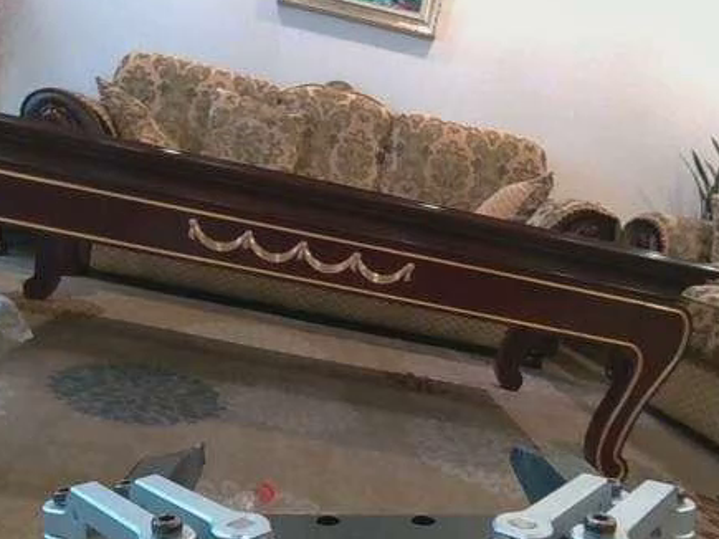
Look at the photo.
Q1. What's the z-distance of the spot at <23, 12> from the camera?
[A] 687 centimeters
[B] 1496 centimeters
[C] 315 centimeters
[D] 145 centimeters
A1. C

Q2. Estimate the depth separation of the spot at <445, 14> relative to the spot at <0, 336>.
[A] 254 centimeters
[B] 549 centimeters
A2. A

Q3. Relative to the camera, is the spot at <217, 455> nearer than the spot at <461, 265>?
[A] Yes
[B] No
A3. A

